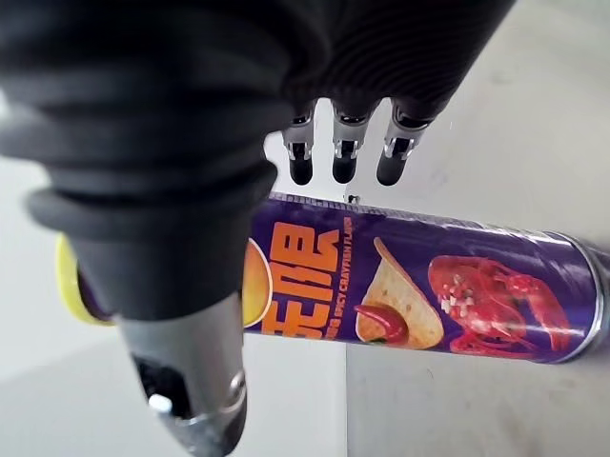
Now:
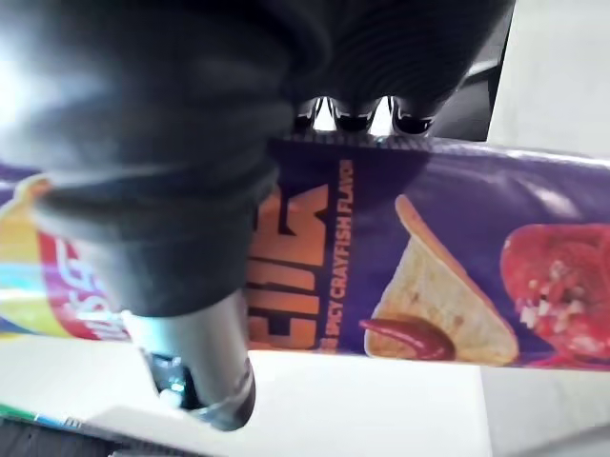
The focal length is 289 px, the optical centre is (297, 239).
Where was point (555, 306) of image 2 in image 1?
moved
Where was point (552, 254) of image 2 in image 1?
moved
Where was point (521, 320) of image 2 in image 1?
moved
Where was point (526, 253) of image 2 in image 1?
moved
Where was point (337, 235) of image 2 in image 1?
moved
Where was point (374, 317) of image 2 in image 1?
moved
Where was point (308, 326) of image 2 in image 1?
moved
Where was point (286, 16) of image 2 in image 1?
on the gripper
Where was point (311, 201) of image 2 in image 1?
moved
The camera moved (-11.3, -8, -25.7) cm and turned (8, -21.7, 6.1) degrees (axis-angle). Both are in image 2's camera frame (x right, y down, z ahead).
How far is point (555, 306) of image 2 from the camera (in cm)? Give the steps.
Same point in image 1: it moved, so can't triangulate
Estimated depth ~ 8.2 cm
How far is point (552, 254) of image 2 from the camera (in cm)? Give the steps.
Same point in image 1: it moved, so can't triangulate
Estimated depth ~ 7.9 cm
